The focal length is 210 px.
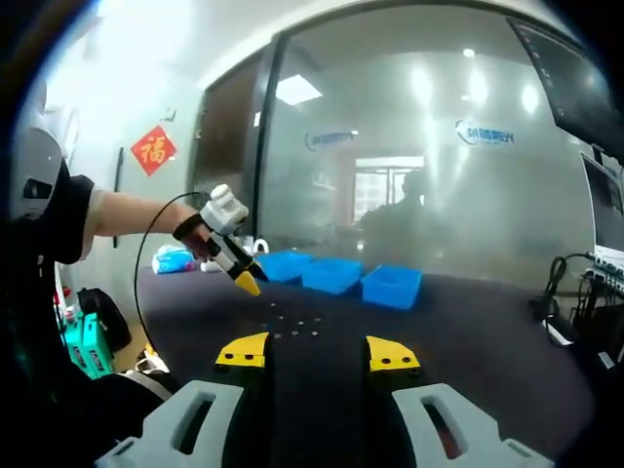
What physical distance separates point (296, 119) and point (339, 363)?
1012mm

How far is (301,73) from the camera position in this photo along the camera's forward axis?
33.37 inches

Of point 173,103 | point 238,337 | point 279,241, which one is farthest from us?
point 173,103

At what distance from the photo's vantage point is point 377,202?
2.424ft

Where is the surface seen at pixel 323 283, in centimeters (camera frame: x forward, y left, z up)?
(48.2, -0.2, -9.9)

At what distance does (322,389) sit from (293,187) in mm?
861

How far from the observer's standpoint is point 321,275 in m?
0.483

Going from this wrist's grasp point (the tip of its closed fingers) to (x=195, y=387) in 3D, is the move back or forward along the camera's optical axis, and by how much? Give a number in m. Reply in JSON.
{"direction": "back", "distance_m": 0.078}

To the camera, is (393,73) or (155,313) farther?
(393,73)

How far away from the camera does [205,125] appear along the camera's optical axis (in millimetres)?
1422

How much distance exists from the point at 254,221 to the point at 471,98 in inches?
45.65

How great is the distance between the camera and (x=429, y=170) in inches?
24.72

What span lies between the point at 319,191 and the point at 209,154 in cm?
115.5

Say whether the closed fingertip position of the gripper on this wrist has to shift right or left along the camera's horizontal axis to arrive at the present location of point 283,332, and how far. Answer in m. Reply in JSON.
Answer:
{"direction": "left", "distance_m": 0.070}

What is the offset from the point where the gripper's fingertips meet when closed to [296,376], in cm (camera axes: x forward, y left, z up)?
(6.6, 3.9, -9.5)

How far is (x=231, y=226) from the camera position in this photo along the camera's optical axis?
1.119ft

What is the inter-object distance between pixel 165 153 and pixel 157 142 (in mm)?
131

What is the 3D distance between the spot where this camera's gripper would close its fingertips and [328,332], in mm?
189

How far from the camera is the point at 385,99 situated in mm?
665

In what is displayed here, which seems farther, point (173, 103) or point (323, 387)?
point (173, 103)

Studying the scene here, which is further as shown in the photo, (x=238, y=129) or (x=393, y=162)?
(x=238, y=129)

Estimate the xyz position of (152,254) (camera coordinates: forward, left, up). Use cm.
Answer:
(130.8, 142.5, -11.5)

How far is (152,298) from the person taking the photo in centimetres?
32.1

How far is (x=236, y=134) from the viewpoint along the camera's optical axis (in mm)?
1198

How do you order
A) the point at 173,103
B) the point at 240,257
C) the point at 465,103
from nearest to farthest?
the point at 240,257 → the point at 465,103 → the point at 173,103

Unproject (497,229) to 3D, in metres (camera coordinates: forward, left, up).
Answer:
(0.518, -0.598, 0.040)

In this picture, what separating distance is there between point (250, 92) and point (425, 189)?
131.1 cm
